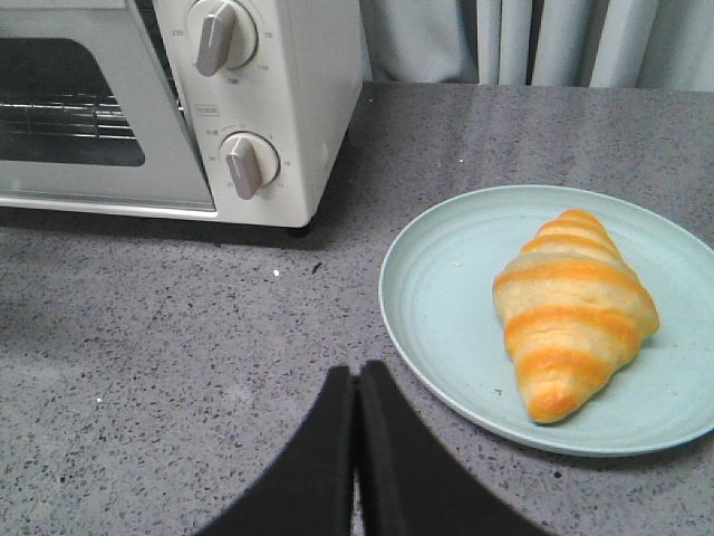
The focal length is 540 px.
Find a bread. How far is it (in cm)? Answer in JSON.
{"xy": [576, 309], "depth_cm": 27.3}
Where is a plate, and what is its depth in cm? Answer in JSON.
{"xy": [442, 265], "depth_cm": 35.9}
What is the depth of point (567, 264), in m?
0.287
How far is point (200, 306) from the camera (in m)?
0.346
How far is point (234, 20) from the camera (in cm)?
27.7
